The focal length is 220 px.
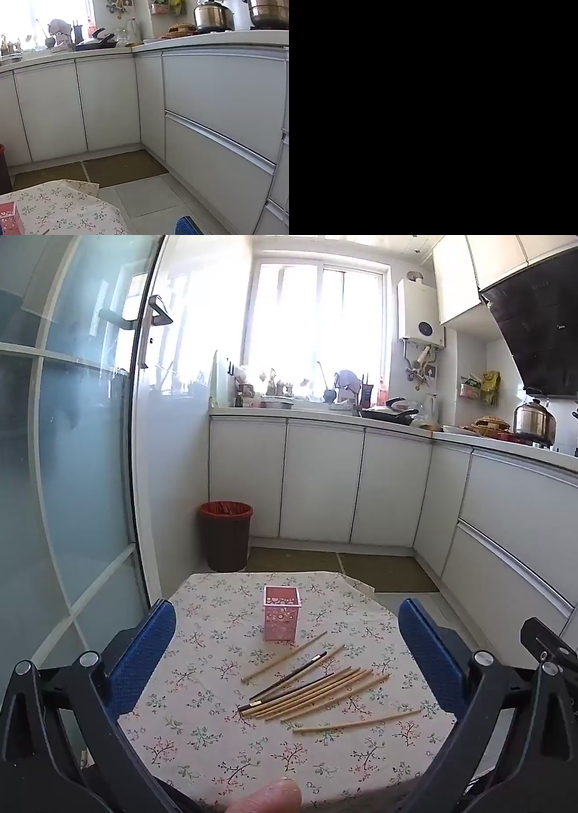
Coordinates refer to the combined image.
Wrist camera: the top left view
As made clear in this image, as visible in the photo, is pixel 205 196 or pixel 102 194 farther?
pixel 102 194

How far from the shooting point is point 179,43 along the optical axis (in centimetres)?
90.7

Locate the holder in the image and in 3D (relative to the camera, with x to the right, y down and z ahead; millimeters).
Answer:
(10, 223), at (-331, 261, 414)

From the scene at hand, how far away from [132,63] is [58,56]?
491 mm

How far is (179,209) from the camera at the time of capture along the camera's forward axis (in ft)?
3.214

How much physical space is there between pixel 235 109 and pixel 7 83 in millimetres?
1247

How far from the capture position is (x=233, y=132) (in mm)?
724

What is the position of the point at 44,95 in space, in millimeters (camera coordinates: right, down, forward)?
(-620, -157, 1262)

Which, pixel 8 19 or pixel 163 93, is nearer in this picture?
pixel 163 93

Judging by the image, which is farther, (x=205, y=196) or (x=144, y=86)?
(x=144, y=86)

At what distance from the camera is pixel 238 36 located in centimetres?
59.6

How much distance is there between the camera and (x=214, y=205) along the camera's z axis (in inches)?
33.46

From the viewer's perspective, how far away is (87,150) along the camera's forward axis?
146.7 cm

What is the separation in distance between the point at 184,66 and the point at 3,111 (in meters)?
1.100

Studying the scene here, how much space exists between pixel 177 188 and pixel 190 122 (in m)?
0.408

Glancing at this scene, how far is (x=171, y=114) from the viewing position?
1134 mm

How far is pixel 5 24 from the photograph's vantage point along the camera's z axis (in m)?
1.569

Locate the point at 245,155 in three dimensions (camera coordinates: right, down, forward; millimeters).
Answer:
(350, 106, 670)
